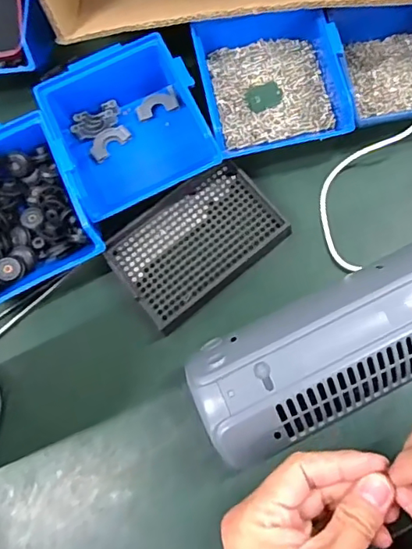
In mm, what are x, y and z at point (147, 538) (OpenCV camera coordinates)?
(-39, 191, 416)

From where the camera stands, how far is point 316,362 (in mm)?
334

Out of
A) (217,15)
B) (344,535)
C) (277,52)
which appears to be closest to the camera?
(344,535)

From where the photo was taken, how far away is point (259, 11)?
410 mm

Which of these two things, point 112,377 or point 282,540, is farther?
point 112,377

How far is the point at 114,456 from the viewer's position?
1.418 ft

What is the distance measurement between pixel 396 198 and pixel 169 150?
206mm

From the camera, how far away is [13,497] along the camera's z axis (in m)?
0.428

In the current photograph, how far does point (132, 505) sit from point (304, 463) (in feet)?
0.548

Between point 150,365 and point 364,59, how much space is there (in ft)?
1.118

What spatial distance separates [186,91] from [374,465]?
0.999 feet

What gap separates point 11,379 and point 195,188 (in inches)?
8.45

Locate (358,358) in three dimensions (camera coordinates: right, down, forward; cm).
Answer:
(9.9, 5.2, 33.3)

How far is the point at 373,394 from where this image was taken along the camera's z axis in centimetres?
36.3

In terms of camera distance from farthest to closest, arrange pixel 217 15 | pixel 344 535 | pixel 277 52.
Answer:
pixel 277 52, pixel 217 15, pixel 344 535

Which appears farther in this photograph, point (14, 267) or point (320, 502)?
point (14, 267)

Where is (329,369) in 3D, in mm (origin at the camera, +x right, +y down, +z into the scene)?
(80, 59, 334)

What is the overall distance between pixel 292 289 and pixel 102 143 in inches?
8.66

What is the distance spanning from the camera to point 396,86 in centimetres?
45.0

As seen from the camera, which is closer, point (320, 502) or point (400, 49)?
point (320, 502)

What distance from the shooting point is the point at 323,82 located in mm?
449

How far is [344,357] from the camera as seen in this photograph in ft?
1.093

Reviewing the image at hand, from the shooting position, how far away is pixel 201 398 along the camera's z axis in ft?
1.138
